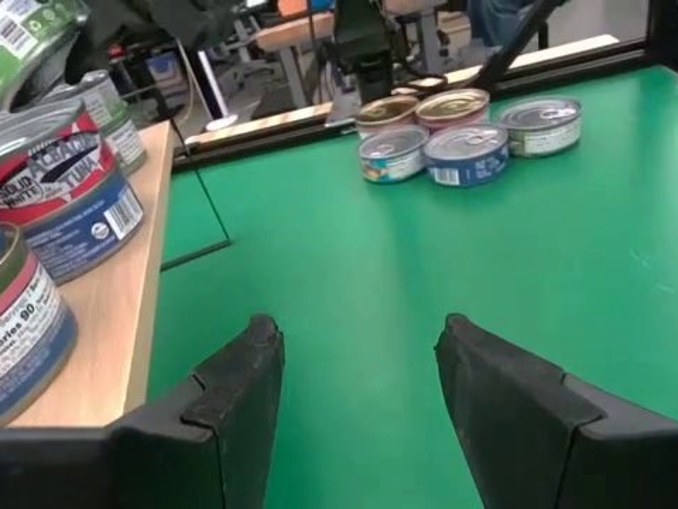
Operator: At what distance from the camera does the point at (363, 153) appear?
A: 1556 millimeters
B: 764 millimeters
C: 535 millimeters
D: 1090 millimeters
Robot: C
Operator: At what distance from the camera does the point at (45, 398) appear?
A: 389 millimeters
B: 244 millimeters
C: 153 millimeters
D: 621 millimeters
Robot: C
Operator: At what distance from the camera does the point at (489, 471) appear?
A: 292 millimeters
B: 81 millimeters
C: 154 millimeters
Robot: B
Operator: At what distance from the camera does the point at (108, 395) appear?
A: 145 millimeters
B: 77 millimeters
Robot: A
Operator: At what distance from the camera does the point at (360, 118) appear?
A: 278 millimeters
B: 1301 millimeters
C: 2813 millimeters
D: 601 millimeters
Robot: D
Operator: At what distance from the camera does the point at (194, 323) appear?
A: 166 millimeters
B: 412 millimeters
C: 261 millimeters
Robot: B
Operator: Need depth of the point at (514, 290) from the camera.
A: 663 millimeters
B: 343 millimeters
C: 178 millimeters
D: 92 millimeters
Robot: B
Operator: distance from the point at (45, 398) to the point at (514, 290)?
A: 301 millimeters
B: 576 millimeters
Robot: A
